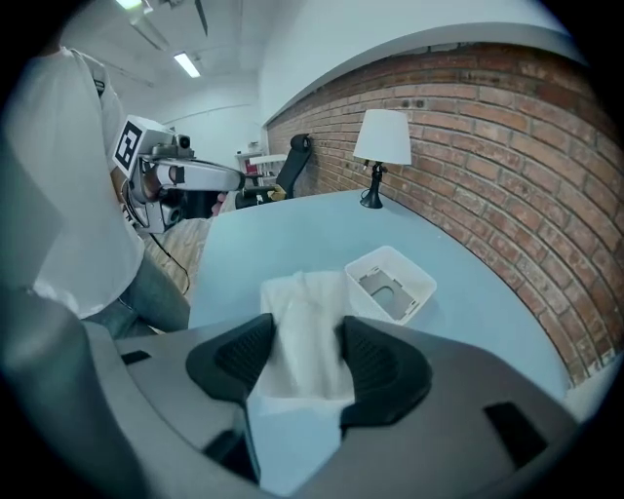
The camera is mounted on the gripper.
[INFO] estimated 3D distance, the tissues at (301, 293) to the spot at pixel (284, 295): 0.6 inches
[INFO] front-most of the holder at (392, 284), the tissues at (301, 293): The tissues
[INFO] distance the holder at (392, 284) to the spot at pixel (365, 251): 4.5 inches
[INFO] depth at the spot at pixel (295, 155): 52.3 inches
